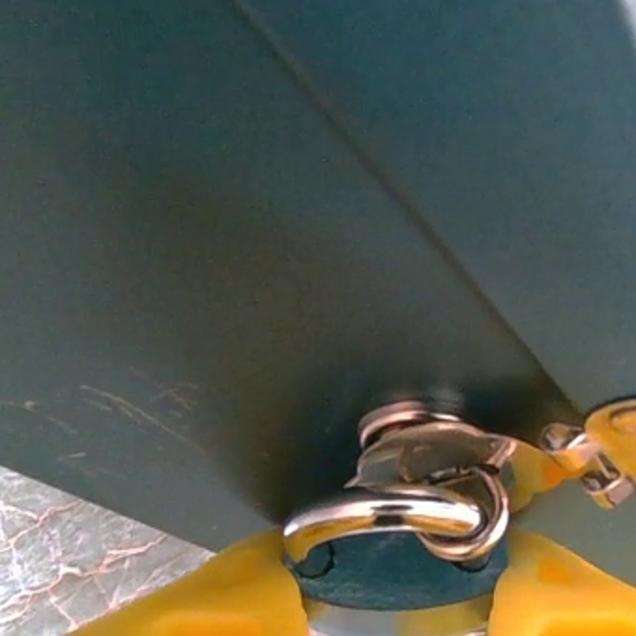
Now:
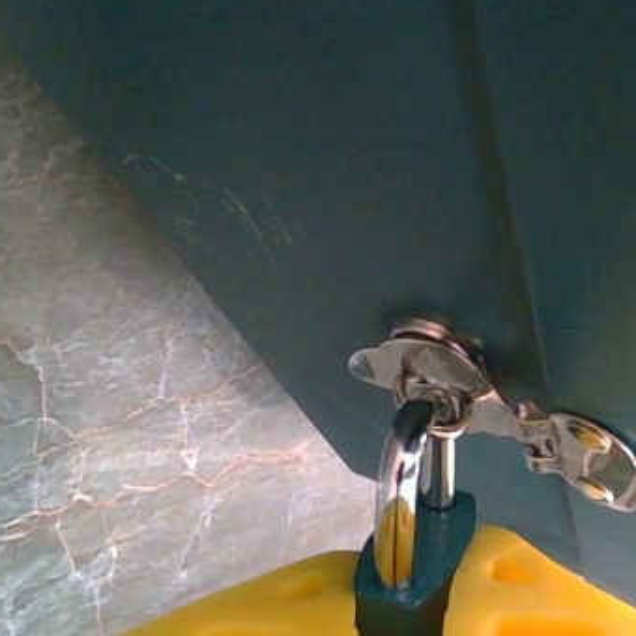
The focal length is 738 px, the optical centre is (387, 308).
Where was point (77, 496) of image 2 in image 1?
[63, 570]
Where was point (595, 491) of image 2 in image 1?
moved
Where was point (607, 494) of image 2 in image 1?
moved
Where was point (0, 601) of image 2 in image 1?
out of view
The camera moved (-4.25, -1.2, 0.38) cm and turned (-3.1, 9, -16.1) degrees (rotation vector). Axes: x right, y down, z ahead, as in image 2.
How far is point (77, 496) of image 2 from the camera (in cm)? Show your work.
In image 1: (63, 570)
Lens distortion: small
Corrected for the turn = (63, 570) rotated by (3.1, -9, 16.1) degrees = (-141, 425)
Disparity in x = -141 - 77 = -218 px
Pixels from centre = -141 - 387 = -528 px
Depth = (focal length × move right - pixels from centre × move ahead) / disparity = (738 × (-4.25) - (-528) × 0.38) / (-218) = (-3136.5 - (-200.64)) / (-218) = -2935.86 / (-218) = 13.5 cm
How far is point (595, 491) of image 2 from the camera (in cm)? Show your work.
In image 1: it moved, so can't triangulate
Depth ≈ 8.2 cm
